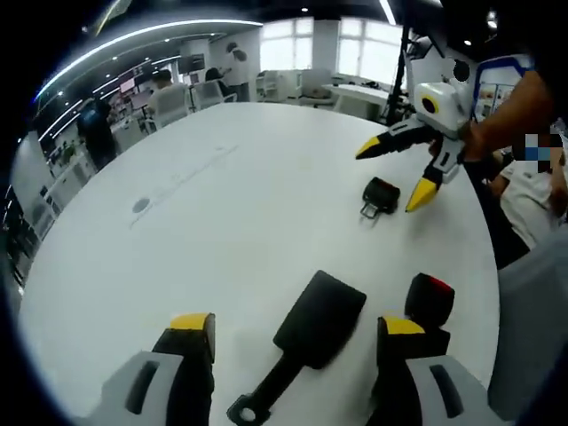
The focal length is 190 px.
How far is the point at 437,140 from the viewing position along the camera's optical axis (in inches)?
7.85

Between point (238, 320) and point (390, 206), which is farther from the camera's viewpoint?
point (390, 206)

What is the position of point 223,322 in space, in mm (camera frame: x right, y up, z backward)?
(-64, -88, -152)

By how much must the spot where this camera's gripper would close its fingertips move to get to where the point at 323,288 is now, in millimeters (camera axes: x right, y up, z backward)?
(22, 10, -29)

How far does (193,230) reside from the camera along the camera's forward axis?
0.226 metres

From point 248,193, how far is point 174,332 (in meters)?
0.225

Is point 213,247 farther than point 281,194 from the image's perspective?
No

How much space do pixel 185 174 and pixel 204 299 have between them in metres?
0.265

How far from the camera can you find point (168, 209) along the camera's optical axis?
254mm

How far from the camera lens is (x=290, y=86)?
359.6 cm

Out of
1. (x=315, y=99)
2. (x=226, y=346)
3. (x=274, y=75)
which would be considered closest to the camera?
(x=226, y=346)

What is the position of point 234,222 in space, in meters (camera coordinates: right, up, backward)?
(-0.073, 0.008, -0.234)

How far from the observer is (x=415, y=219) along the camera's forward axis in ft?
0.779

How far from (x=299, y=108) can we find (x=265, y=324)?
75.5cm

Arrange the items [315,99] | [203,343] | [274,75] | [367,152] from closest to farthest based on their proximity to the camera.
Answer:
[203,343] < [367,152] < [315,99] < [274,75]

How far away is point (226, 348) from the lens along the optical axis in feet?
0.446

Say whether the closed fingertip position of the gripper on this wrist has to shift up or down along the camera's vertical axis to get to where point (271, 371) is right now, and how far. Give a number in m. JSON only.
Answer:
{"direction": "down", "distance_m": 0.059}

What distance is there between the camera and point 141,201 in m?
0.274

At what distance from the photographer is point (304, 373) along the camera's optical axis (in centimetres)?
12.3

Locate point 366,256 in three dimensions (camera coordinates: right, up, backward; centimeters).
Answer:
(8.5, -3.2, -19.9)

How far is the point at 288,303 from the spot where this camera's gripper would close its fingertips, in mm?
53

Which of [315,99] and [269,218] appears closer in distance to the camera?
[269,218]

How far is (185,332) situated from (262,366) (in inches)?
3.43

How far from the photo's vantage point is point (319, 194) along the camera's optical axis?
0.269 m

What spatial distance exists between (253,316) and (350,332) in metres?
0.090

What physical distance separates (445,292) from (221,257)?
0.787 ft

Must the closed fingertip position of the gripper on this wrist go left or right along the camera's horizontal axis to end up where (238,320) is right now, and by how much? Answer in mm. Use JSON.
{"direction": "left", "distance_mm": 53}
